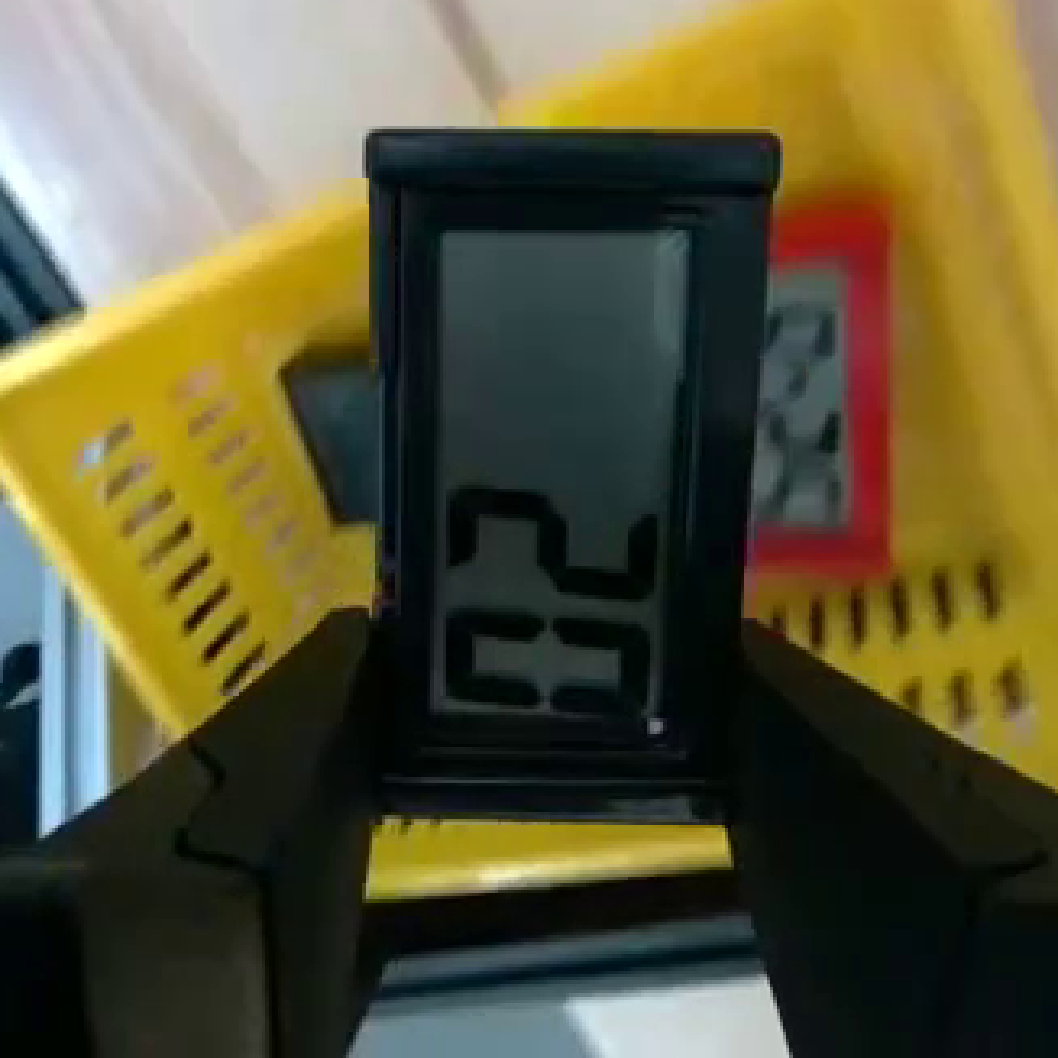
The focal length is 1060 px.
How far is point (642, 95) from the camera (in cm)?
11.5
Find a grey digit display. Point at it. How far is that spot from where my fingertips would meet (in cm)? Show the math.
Where the fingertips would meet: at (551, 660), depth ≈ 10.9 cm
Grey digit display: at (558, 299), depth ≈ 8.9 cm
Ahead = object depth - fingertip depth = 8.9 - 10.9 = -2.0 cm
Right of the fingertips ≈ -0.1 cm
Down from the fingertips ≈ -3.4 cm
Distance = sqrt(ahead^2 + right^2 + down^2) = sqrt((-2.0)^2 + (-0.1)^2 + (-3.4)^2) = 3.9 cm
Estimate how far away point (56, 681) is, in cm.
20.1
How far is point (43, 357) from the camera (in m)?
0.156
